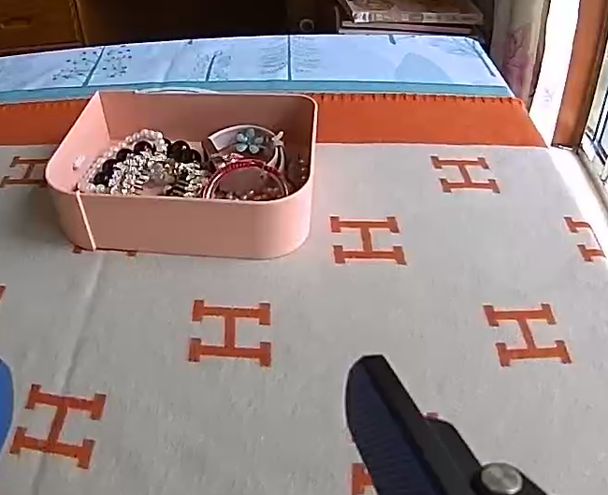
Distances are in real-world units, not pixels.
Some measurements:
* **straight-line distance the spot at pixel 474,349 to the spot at pixel 11,208:** 13.5 inches.
* **straight-line distance the spot at pixel 465,316 to the spot at pixel 528,155:** 7.3 inches.
* **straight-line distance the spot at pixel 559,122 to the spot at pixel 157,364:** 39.3 inches.
* **the spot at pixel 559,122 camera distance:** 41.1 inches.
* **the spot at pixel 157,364 depth value:** 12.0 inches.
* **the spot at pixel 528,155 farther than the spot at pixel 465,316 by:** 4.5 inches.
* **depth reading for the spot at pixel 106,11:** 50.9 inches.
